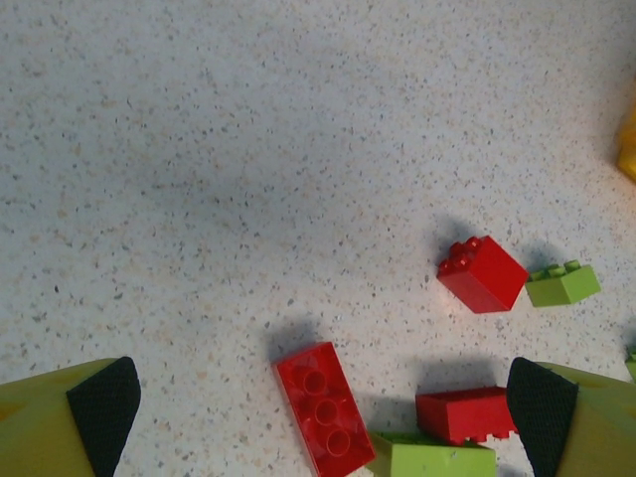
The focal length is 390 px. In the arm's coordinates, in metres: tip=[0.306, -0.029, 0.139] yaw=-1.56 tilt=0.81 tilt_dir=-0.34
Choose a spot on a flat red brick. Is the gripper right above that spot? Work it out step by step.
Flat red brick: pixel (323, 416)
Going straight down, the gripper lands at: (243, 362)
Error right in the image ≈ 0.040 m
Error up in the image ≈ -0.025 m
Image right, in the arm's axes = (cos(yaw), sin(yaw)) = (cos(-1.56), sin(-1.56)) = (0.011, -1.000)
Image up, in the arm's axes = (-sin(yaw), cos(yaw)) = (1.000, 0.011)
Move = error right × image right + error up × image up = 0.040 × (0.011, -1.000) + (-0.025) × (1.000, 0.011) = (-0.025, -0.040) m
Goal = tip + move = (0.306, -0.029) + (-0.025, -0.040) = (0.281, -0.069) m
Length of the move = √((-0.025)² + (-0.040)²) = 0.047 m
Lined up (within 0.02 m)? 0.047 ≥ 0.02, so no
